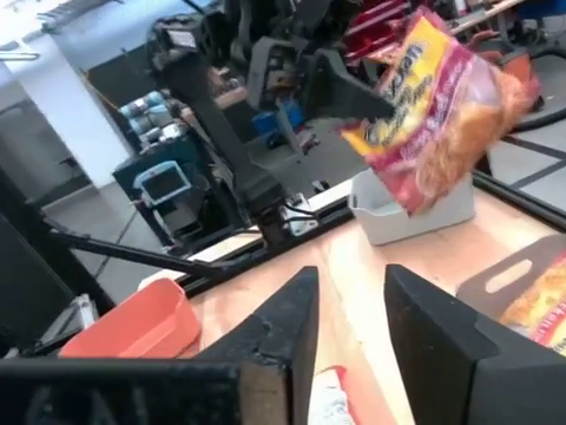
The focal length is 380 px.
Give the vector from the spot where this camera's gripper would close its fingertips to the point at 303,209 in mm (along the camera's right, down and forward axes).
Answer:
(27, -26, 718)

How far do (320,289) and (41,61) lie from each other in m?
5.431

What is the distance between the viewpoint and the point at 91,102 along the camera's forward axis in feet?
16.380

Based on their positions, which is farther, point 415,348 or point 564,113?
point 564,113

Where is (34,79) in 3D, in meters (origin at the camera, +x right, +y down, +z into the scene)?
(-2.977, -1.597, 4.799)

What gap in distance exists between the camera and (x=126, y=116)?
261.4 centimetres

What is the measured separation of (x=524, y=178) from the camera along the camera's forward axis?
2.048 metres

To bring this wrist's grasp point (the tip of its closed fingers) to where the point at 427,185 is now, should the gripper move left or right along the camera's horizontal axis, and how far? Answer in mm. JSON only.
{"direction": "right", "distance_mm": 93}

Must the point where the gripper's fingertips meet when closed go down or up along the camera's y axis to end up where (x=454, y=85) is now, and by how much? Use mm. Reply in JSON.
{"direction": "up", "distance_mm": 109}

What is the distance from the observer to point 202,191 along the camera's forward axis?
2.993 metres

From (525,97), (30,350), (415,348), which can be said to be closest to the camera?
(415,348)

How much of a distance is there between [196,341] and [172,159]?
7.194ft

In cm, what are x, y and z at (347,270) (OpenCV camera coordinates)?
(10.6, 9.5, 61.4)

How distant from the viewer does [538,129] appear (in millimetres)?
2433

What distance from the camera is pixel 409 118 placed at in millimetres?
287

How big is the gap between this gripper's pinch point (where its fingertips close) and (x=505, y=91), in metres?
0.216

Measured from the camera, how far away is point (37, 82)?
4.812 metres

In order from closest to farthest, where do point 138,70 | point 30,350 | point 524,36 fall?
point 30,350 < point 524,36 < point 138,70

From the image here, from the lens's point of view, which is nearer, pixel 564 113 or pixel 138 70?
pixel 564 113

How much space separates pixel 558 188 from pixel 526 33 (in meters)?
2.362

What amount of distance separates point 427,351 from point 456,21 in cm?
359.7

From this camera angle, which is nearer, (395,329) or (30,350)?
(395,329)

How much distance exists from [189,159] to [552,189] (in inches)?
87.44

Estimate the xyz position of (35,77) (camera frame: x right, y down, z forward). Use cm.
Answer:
(-296.0, -162.5, 479.5)

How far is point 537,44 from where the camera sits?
3020 mm

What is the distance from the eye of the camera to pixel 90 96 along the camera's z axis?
4.971m

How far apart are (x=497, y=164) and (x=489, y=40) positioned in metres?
1.048
